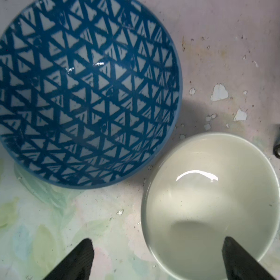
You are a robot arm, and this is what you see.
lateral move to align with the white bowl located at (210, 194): Right 6.2 cm
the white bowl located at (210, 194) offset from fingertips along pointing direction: 8.1 cm
